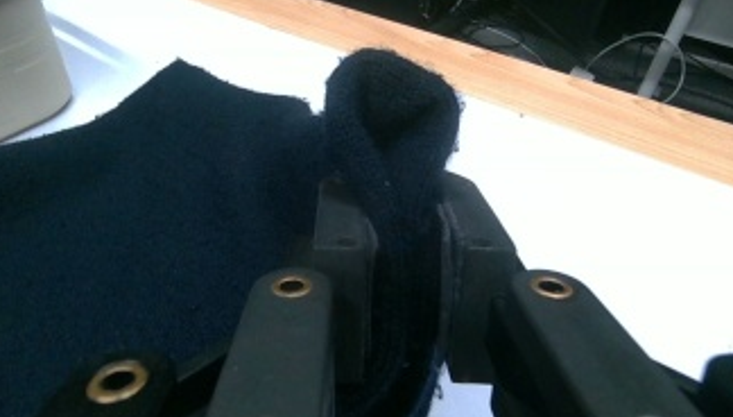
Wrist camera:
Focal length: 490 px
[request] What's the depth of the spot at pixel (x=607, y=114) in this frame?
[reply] 0.322 m
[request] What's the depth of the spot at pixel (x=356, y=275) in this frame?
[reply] 0.078 m
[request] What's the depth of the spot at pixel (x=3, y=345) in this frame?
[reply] 0.163 m
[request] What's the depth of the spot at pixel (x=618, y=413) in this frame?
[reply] 0.050 m
